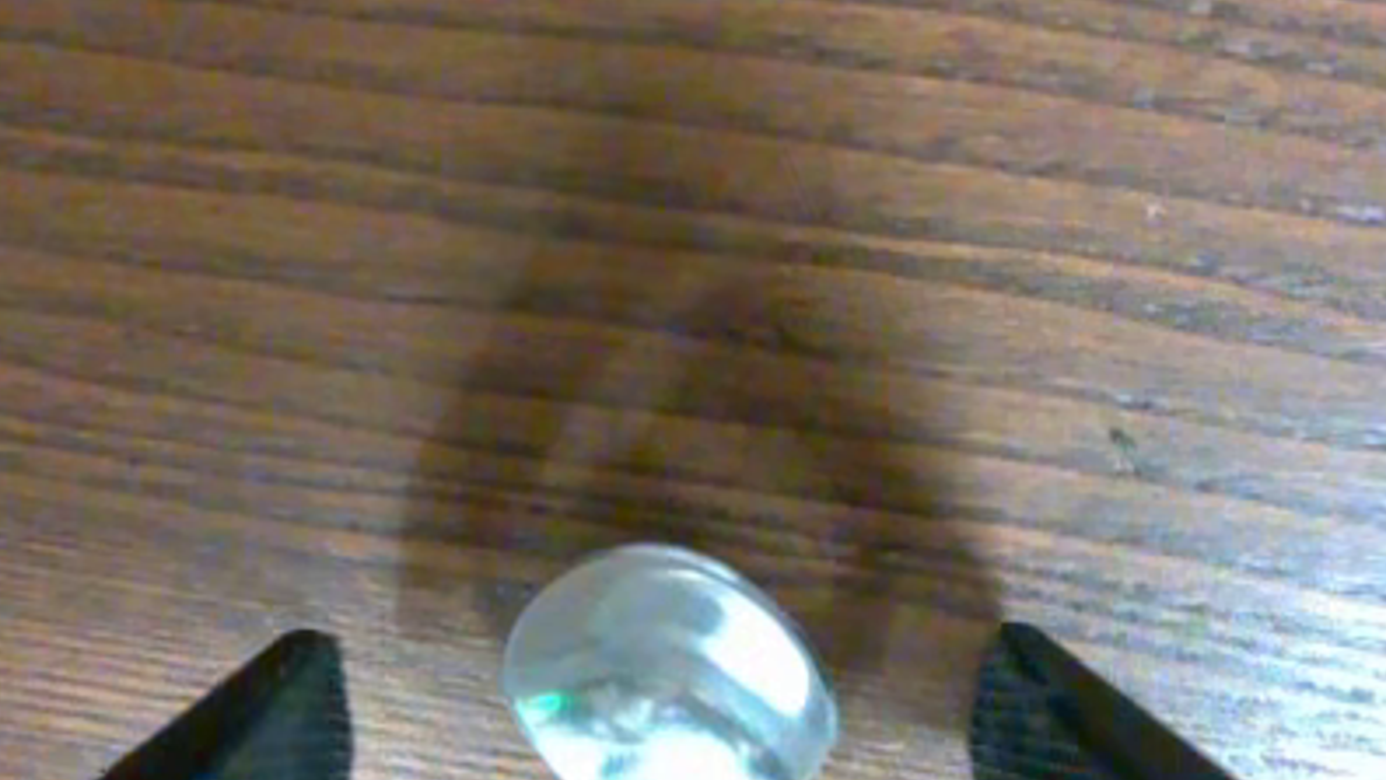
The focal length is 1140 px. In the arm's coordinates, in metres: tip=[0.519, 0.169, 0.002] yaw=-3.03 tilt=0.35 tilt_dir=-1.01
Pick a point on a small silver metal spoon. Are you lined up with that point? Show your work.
Small silver metal spoon: at (666, 680)
Going straight down, the gripper lands at: (656, 687)
Error right in the image: about 0.003 m
Error up in the image: about 0.006 m
Image right, in the arm's axes = (cos(yaw), sin(yaw)) = (cos(-3.03), sin(-3.03)) = (-0.994, -0.111)
Image up, in the arm's axes = (-sin(yaw), cos(yaw)) = (0.111, -0.994)
Move = error right * image right + error up * image up = 0.003 * (-0.994, -0.111) + 0.006 * (0.111, -0.994) = (-0.002, -0.006) m
Goal = tip + move = (0.519, 0.169) + (-0.002, -0.006) = (0.517, 0.163) m
Length of the move = sqrt((-0.002)^2 + (-0.006)^2) = 0.006 m
Lined up (within 0.02 m)? 0.006 < 0.02, so yes
